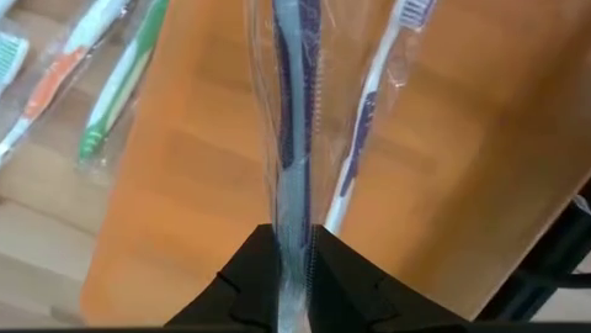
Q1. The spot at pixel (43, 79) to the spot at pixel (351, 77), how far? Use centimeters.
A1. 17.0 cm

Q2. distance camera the spot at pixel (193, 142)
Use centimeters.
A2. 22.9 cm

Q3. How far is the spot at pixel (43, 79) from me, looking through this camera? Use centimeters.
A3. 21.4 cm

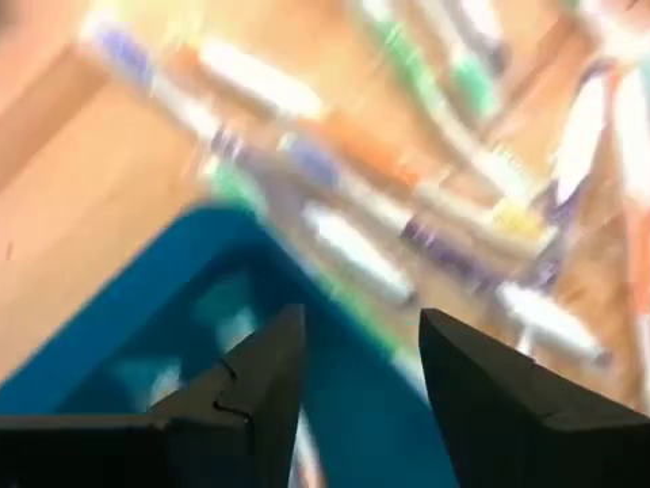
Q4. The spot at pixel (638, 91) to the spot at pixel (29, 110), how far? Use centimeters.
A4. 27.9 cm

Q5. distance camera the spot at pixel (638, 91)
Use centimeters.
A5. 21.0 cm

Q6. How far is the spot at pixel (138, 90) from me, looking through this camera? Use centimeters.
A6. 18.8 cm

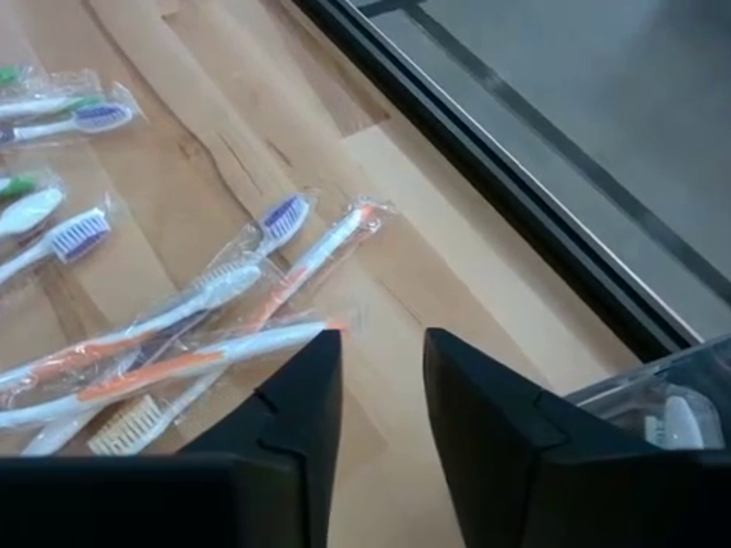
Q7. The spot at pixel (200, 165) to the spot at pixel (416, 31), how far? Use centimeters.
A7. 175.7 cm

Q8. distance camera the spot at pixel (407, 43)
Use centimeters.
A8. 176.9 cm

Q9. How far is the spot at pixel (416, 31) from me, looking through this camera? Use centimeters.
A9. 181.4 cm

